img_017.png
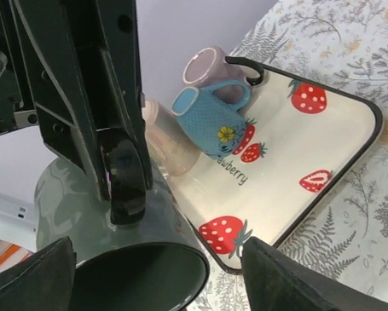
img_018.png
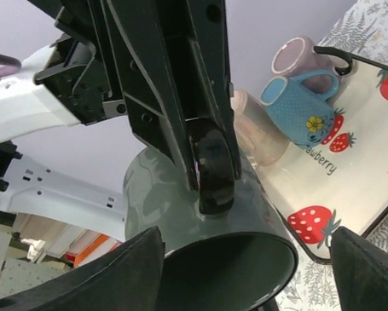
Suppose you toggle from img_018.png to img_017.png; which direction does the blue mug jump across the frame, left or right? left
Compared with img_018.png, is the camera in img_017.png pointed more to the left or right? right
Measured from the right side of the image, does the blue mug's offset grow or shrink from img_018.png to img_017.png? grow
